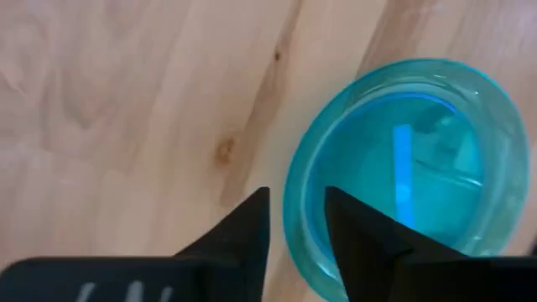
the depth at the lone translucent cyan plate seen at (403, 168)? I need it in centimeters. Just the number.
17.0
How far sideways must you move the gripper to be aligned with the lone translucent cyan plate seen at (403, 168)? I need it in centimeters. Just the number. Count right as positive.
7.3
